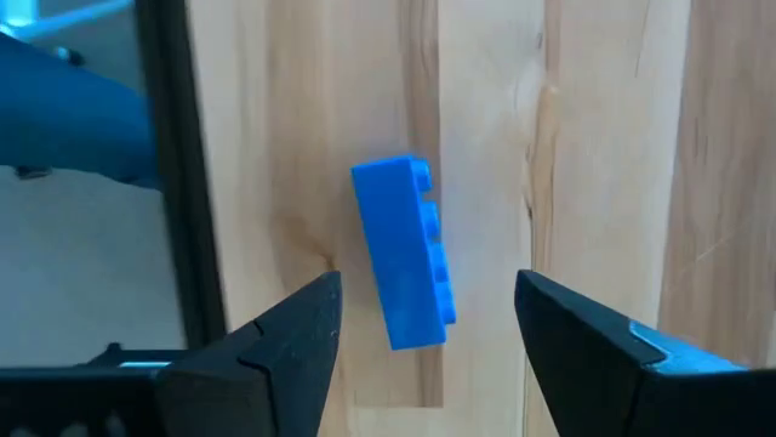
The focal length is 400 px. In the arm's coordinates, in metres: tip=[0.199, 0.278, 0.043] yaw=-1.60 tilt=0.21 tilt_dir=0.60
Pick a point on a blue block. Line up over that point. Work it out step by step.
Blue block: pixel (406, 251)
Spot straight below the gripper: (437, 264)
Offset right in the image ≈ -0.010 m
Offset up in the image ≈ 0.005 m
Image right, in the arm's axes = (cos(yaw), sin(yaw)) = (cos(-1.60), sin(-1.60)) = (-0.029, -1.000)
Image up, in the arm's axes = (-sin(yaw), cos(yaw)) = (1.000, -0.029)
Move = offset right × image right + offset up × image up = -0.010 × (-0.029, -1.000) + 0.005 × (1.000, -0.029) = (0.005, 0.010) m
New position = tip + move = (0.199, 0.278) + (0.005, 0.010) = (0.204, 0.288) m
Length of the move = √(0.005² + 0.010²) = 0.011 m
Lined up to begin with (within 0.02 m)? 0.011 < 0.02, so yes
